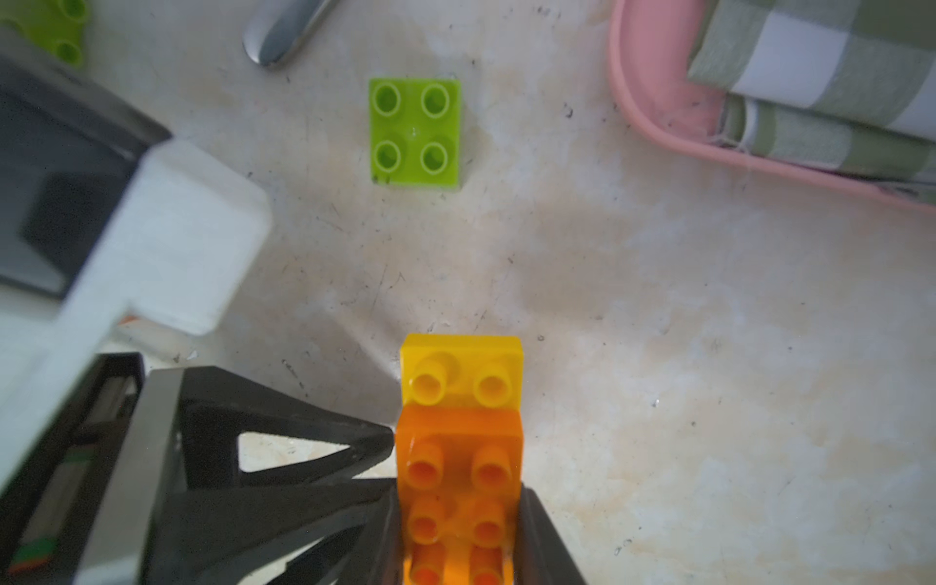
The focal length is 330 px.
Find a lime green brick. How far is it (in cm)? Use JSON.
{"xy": [414, 106], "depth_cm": 11.1}
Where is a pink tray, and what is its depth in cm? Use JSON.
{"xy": [671, 108], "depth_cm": 11.3}
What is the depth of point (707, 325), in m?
0.14
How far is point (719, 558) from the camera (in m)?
0.17
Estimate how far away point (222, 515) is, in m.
0.08
